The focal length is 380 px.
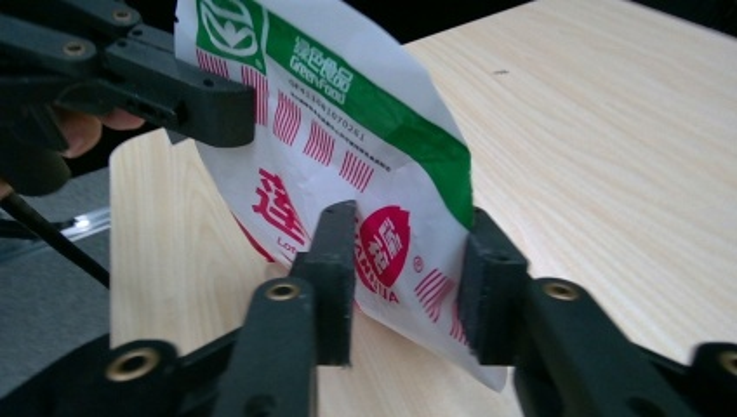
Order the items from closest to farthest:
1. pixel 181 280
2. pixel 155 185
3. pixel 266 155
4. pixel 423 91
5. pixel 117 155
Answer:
pixel 423 91 → pixel 266 155 → pixel 181 280 → pixel 155 185 → pixel 117 155

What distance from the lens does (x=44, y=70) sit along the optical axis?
0.102 m

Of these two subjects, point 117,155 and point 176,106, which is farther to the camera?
point 117,155

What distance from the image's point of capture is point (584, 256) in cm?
23.7

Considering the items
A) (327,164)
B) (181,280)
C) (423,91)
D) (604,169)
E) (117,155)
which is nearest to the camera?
(423,91)

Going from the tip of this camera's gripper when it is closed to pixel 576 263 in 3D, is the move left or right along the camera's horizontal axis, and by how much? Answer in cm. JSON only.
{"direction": "right", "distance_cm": 12.1}

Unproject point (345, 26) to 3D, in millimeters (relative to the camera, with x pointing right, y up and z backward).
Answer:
(-4, 35, -73)

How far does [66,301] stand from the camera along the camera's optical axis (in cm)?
100.3

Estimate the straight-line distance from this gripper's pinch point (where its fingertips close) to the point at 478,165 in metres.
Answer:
0.205

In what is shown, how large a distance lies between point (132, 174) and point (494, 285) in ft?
1.159

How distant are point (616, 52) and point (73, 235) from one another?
4.557ft

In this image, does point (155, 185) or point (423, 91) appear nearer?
point (423, 91)

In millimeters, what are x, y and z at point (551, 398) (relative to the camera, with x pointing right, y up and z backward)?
(32, -33, -65)

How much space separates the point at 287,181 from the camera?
12.9 centimetres

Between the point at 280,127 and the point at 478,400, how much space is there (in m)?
0.165

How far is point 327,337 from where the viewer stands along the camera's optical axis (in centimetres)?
7.5

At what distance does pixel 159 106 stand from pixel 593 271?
0.793ft

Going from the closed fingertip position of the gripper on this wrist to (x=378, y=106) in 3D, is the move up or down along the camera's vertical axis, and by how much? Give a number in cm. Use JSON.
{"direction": "up", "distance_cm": 2.8}

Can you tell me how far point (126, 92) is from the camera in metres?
0.107

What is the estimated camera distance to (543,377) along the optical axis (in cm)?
6.9

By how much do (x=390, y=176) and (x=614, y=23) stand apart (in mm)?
471

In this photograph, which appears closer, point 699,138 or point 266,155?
point 266,155

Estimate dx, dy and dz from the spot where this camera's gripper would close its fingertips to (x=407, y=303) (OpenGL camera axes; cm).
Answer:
(0.4, -2.5, -1.1)

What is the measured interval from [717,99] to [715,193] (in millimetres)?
119

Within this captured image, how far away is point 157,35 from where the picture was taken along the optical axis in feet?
0.376

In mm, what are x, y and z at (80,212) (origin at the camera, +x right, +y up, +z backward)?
(-928, -15, -1211)

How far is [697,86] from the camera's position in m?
0.334
